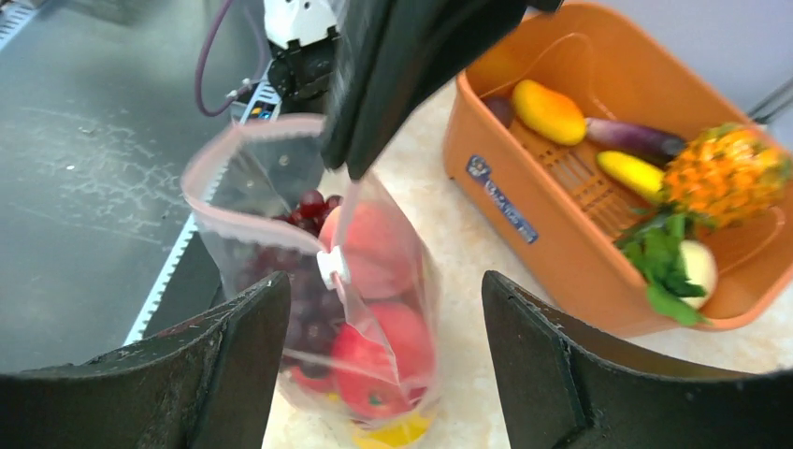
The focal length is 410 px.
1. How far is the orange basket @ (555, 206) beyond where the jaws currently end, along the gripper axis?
0.182 meters
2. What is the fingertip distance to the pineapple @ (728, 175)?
0.407 meters
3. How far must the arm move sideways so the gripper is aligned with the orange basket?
0.155 meters right
